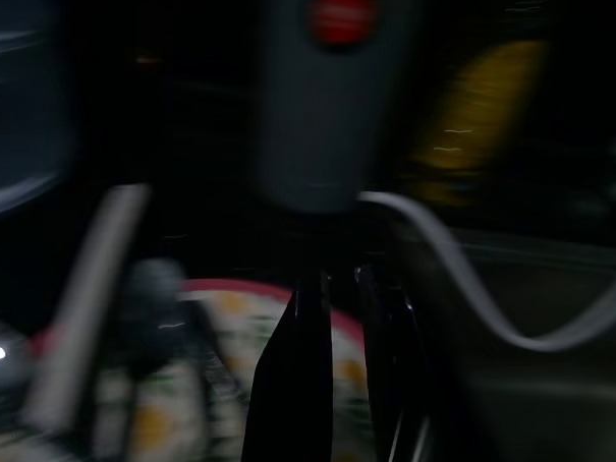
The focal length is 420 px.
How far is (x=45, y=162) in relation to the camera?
0.962ft

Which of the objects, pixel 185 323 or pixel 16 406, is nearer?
pixel 16 406

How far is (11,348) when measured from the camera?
0.182 metres

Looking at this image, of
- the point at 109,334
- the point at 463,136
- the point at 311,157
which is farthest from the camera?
the point at 463,136

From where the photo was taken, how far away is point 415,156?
39.5 centimetres

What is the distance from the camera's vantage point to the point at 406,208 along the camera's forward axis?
0.387 m

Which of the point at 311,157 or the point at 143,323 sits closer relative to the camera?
the point at 143,323

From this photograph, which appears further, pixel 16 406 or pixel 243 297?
pixel 243 297

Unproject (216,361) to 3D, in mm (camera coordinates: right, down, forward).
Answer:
(-48, 68, 211)

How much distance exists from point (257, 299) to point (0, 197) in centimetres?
19.0

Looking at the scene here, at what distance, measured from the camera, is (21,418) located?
0.508 ft

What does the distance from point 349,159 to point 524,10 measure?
0.179m

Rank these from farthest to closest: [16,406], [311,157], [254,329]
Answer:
[311,157], [254,329], [16,406]

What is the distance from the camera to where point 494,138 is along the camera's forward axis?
372 mm

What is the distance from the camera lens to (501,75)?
338 mm

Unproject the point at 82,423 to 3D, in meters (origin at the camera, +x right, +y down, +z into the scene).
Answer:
(-0.094, 0.081, 0.168)

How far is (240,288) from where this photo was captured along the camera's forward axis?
25.2 cm

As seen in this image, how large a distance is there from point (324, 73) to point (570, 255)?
34.4 cm

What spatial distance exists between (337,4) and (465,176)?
22.2 cm

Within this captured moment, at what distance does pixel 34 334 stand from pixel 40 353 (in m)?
0.022

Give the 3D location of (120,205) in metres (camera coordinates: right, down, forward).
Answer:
(-0.119, -0.017, 0.254)

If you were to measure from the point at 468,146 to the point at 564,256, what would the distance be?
0.171 m

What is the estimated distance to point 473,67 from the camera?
0.338 metres
